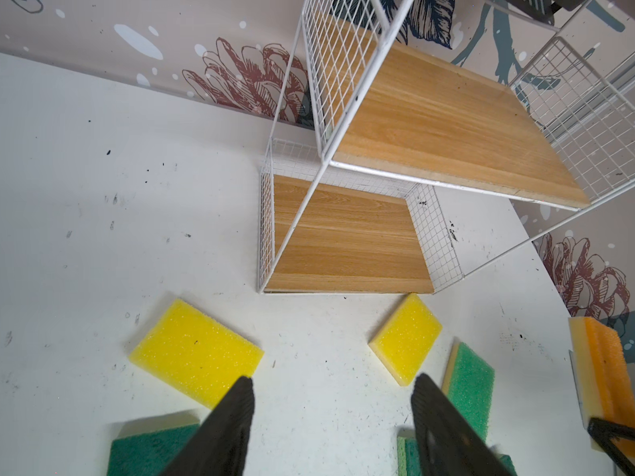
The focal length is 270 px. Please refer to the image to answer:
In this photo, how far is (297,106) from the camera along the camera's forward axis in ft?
1.85

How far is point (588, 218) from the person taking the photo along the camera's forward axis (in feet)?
1.98

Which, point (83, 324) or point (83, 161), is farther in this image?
point (83, 161)

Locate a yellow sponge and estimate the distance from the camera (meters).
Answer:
(197, 352), 0.293 meters

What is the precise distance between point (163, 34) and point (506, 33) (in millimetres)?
615

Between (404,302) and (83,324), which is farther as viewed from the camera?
(404,302)

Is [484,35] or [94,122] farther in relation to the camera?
[484,35]

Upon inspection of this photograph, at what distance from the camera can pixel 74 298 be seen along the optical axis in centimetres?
30.0

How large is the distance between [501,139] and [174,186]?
418 millimetres

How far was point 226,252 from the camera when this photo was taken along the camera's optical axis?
37.9cm

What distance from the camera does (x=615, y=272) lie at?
1.827 ft

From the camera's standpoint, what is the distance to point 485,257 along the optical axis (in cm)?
57.2

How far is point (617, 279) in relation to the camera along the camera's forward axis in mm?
553

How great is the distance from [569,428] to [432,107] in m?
0.56

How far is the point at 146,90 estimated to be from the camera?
46.5 cm

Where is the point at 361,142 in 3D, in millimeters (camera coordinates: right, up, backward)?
(32, 63, -187)

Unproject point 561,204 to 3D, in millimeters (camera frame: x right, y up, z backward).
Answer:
(249, 32, -260)

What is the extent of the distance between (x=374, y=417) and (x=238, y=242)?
0.924ft
